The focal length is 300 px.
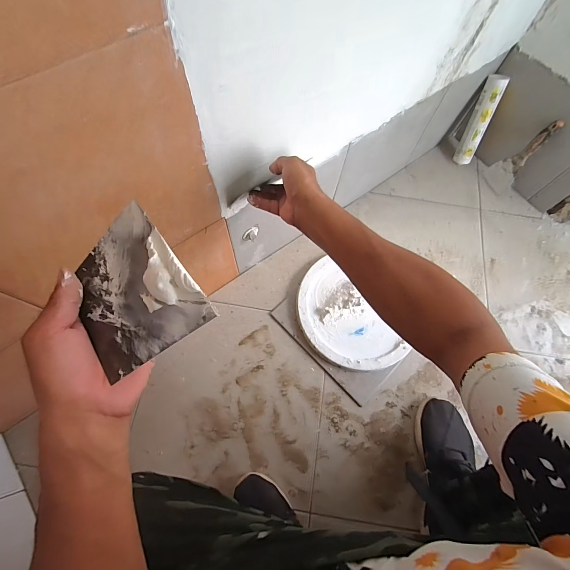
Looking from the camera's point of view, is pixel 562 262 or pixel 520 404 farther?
pixel 562 262

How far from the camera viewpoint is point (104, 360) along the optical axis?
23.4cm

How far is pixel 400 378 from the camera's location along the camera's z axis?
0.72 metres

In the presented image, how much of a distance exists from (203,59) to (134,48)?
0.224 feet

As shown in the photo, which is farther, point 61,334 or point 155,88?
point 155,88

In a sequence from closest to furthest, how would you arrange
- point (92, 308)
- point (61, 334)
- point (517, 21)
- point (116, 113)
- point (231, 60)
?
point (61, 334), point (92, 308), point (116, 113), point (231, 60), point (517, 21)

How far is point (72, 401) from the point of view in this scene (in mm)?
214

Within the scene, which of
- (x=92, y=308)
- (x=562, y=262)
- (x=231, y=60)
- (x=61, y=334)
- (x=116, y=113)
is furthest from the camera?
(x=562, y=262)

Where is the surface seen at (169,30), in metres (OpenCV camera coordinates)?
(-0.099, -0.217, 0.259)

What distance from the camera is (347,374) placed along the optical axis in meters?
0.71

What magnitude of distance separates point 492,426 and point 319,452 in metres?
0.49

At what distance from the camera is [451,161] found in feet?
3.20

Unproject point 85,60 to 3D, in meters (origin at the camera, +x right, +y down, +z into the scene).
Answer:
(-0.156, -0.176, 0.238)

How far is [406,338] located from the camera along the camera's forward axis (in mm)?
368

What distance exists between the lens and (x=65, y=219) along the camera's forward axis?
33.7 cm

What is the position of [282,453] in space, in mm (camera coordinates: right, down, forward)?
(-5, 361, 654)

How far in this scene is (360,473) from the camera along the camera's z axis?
645mm

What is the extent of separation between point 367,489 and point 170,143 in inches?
28.49

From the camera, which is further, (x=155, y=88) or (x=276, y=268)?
(x=276, y=268)

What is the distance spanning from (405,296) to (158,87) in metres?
0.33

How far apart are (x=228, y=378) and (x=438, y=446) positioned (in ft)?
1.50

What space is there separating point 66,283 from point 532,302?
1009 millimetres

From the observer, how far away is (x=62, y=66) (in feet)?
0.76
